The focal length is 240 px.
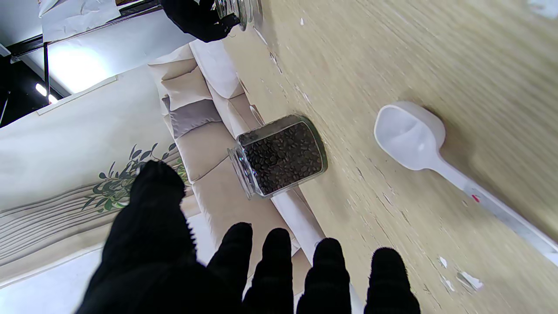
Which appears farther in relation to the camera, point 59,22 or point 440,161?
point 59,22

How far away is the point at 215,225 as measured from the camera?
0.71 meters

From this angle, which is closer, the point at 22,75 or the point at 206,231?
the point at 206,231

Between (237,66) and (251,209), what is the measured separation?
1.772ft

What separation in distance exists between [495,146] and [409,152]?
46 mm

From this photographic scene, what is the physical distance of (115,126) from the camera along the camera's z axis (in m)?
0.97

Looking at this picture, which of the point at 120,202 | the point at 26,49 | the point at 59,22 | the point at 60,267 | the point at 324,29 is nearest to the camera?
the point at 324,29

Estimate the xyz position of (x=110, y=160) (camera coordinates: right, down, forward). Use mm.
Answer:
(-598, -5, 892)

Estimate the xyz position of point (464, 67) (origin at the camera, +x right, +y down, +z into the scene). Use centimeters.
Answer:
(10.4, -5.0, 12.6)

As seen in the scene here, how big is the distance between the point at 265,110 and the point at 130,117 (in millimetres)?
626

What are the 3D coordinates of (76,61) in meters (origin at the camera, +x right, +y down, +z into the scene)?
(-1.838, -0.948, 2.236)

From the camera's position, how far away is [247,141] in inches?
14.67

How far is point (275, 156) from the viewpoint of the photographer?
1.185 ft

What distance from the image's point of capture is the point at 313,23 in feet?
0.84

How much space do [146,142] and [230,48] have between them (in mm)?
484

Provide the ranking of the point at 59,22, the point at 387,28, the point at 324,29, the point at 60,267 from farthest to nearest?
the point at 59,22
the point at 60,267
the point at 324,29
the point at 387,28

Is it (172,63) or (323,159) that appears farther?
(172,63)

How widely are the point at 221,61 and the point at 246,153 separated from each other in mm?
866

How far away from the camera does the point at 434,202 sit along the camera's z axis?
0.19 metres

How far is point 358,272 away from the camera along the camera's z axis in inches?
18.69

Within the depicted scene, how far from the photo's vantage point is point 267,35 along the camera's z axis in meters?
0.42

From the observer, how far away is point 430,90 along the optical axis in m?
0.15

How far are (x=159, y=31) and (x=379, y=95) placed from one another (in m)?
2.51
